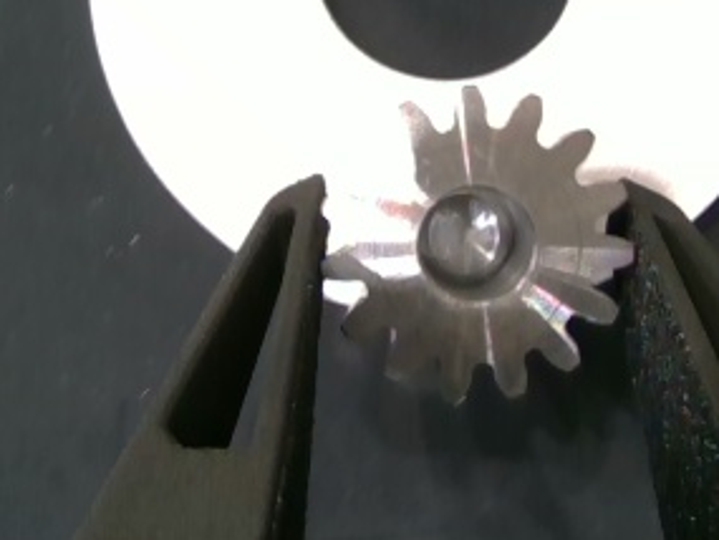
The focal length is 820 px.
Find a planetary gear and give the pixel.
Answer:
(478,278)

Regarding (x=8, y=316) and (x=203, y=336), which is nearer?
(x=203, y=336)

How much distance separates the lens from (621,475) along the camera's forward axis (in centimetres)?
16.2

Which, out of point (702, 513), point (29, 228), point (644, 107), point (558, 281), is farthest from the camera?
point (29, 228)

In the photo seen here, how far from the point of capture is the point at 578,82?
0.492ft

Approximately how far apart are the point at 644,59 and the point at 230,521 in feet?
0.384

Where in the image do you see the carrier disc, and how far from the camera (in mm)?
(198, 56), 159 mm

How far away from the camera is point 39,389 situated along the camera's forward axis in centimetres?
17.1

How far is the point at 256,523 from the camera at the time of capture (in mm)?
71

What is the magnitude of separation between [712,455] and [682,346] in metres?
0.013

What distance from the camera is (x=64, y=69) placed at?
168 mm

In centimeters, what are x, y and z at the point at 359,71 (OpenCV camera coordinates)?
(0.0, -3.8, 15.6)

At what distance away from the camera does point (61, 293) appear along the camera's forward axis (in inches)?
6.69

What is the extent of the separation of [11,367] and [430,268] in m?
0.103

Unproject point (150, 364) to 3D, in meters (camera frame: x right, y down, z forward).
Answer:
(-0.042, 0.019, 0.169)

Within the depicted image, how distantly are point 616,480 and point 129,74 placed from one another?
0.409 feet

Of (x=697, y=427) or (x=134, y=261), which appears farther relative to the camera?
(x=134, y=261)

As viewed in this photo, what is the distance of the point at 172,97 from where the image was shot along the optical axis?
6.27 inches

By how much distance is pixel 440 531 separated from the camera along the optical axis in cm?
16.6
